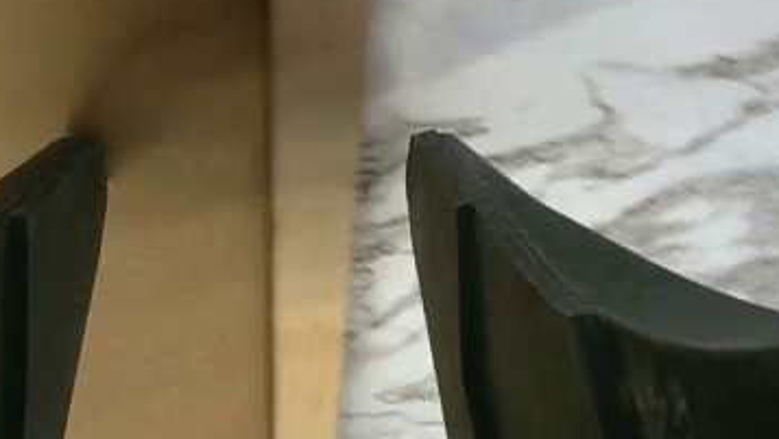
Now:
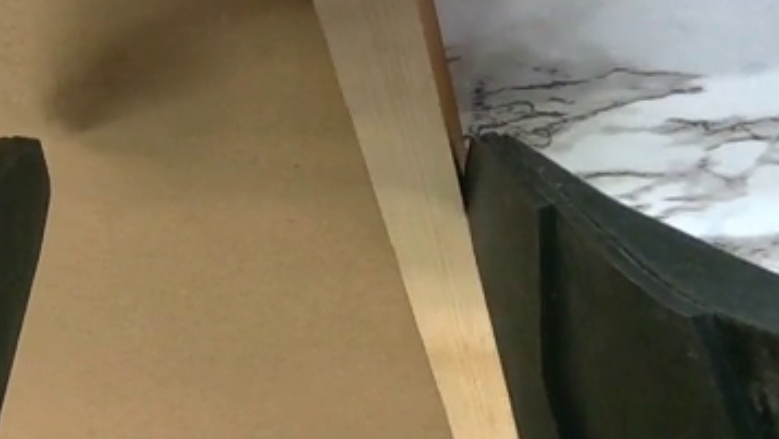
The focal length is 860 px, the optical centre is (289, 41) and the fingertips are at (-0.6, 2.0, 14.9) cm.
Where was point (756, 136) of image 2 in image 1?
[539, 160]
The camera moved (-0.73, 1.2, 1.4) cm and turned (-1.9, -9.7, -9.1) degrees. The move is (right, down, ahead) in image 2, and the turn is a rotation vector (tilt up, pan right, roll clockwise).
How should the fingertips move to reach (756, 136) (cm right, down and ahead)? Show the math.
Same point in image 1: (539, 160)
Lens distortion: small
With the camera's turn undone = (539, 160) rotated by (1.9, 9.7, 9.1) degrees = (683, 190)
Parallax in x = 683 − 756 = -73 px
Pixels from centre = 683 − 289 = 394 px
Depth = (focal length × move right − pixels from centre × move ahead) / parallax = (860 × (-0.73) − 394 × 1.4) / (-73) = (-627.8 − 551.6) / (-73) = -1179.4 / (-73) = 16.2 cm
Right of the camera = (x − centre x) × depth / focal length = (756 − 289) × 16.2 / 860 = 8.8 cm
Down from the camera = (y − centre y) × depth / focal length = (136 − 41) × 16.2 / 860 = 1.8 cm
Offset = (right, down, depth) − fingertips = (8.8, 1.8, 16.2) − (-0.6, 2.0, 14.9) = (9.4, -0.2, 1.3) cm
Between the fingers? no
